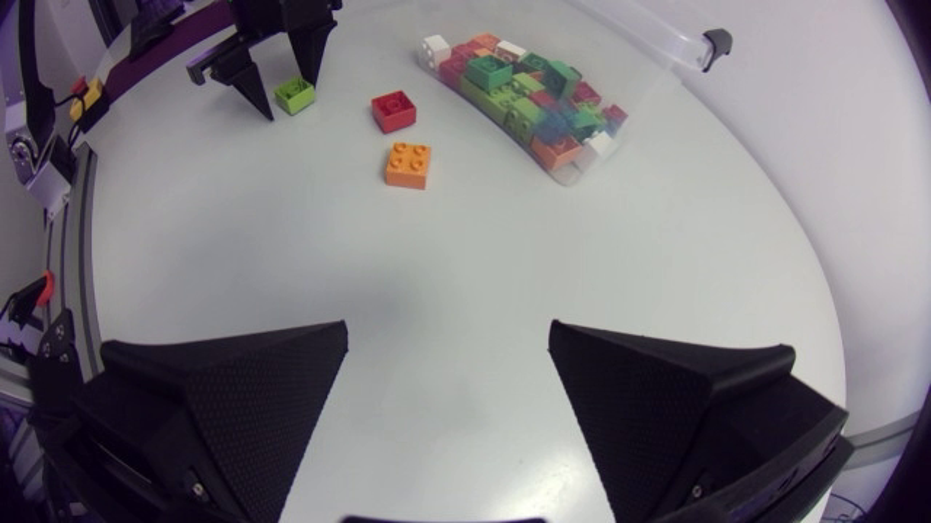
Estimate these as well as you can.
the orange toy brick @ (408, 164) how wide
about 1.2 in
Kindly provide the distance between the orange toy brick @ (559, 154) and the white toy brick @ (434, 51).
about 6.8 in
